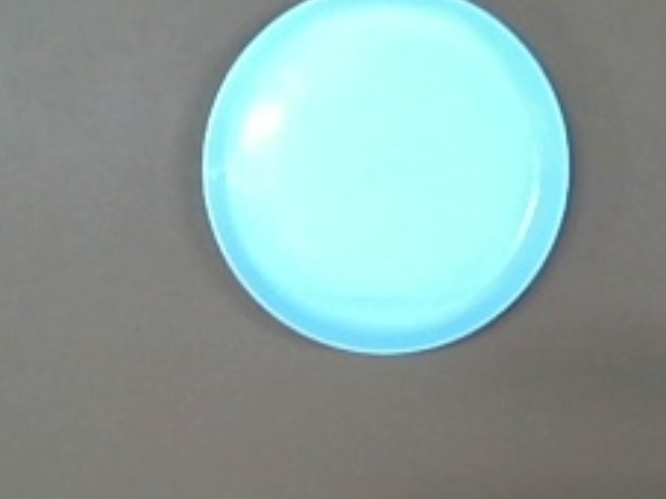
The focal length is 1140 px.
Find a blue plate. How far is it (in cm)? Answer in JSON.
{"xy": [388, 130], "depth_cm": 58.8}
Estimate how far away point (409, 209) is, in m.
0.59
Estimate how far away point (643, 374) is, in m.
0.62
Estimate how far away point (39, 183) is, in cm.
59.2
